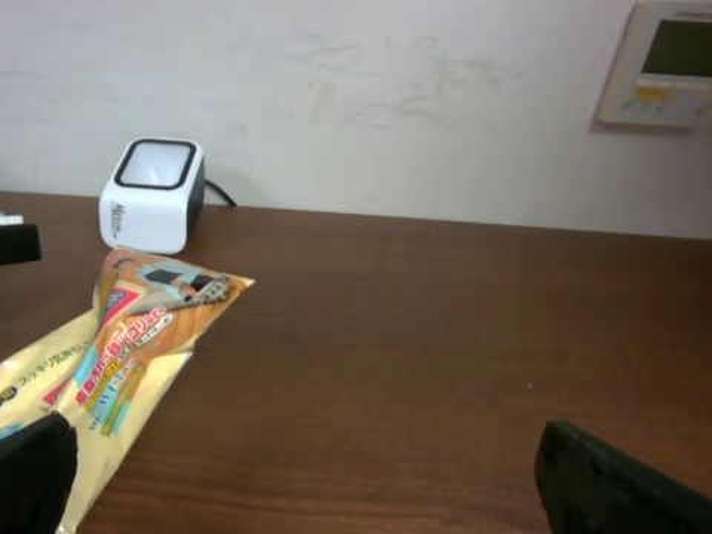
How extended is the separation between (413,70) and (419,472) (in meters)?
0.428

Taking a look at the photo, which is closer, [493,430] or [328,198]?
[493,430]

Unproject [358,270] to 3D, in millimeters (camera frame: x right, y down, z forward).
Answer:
(1, 4, 504)

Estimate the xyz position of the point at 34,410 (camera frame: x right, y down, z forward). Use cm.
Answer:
(-19.0, 8.5, 26.5)

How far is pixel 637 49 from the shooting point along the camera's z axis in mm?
552

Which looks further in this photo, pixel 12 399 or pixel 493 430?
pixel 493 430

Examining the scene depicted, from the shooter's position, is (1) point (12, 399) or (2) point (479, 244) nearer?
(1) point (12, 399)

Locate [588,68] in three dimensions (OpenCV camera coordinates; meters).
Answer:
(0.257, -0.221, 0.563)

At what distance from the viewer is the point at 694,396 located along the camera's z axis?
0.395 metres

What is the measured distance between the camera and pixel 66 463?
8.6 centimetres

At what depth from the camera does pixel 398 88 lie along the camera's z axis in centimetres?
55.6

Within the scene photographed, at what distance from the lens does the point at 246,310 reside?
1.362ft

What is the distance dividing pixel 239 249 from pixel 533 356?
303mm

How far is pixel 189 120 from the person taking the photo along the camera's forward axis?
1.818 ft

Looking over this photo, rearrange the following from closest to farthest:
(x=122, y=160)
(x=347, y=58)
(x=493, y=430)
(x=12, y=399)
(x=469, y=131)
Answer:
(x=12, y=399)
(x=493, y=430)
(x=122, y=160)
(x=347, y=58)
(x=469, y=131)

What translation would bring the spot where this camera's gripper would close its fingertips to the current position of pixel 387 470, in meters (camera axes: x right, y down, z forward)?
(0.029, 0.088, 0.199)

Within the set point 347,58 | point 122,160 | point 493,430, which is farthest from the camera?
point 347,58

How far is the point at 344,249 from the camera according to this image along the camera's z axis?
0.541 metres

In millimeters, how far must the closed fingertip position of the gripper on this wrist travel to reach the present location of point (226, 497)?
201

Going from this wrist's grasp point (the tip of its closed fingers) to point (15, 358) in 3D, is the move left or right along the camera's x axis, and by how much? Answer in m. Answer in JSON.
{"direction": "left", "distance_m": 0.212}

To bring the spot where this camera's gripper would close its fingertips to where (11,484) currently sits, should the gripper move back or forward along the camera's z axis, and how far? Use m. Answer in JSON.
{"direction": "back", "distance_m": 0.025}

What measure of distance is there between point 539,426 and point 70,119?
582mm

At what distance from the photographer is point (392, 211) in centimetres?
63.4

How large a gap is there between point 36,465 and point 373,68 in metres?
0.538

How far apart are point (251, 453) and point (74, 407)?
108 mm

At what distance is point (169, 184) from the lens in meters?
0.473

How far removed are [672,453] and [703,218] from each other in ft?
1.481
